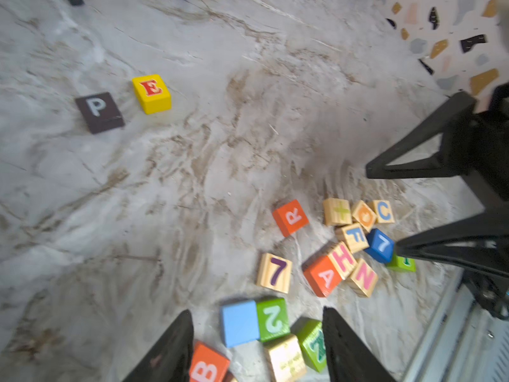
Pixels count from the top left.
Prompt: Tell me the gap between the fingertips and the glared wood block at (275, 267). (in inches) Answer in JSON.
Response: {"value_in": 4.7}

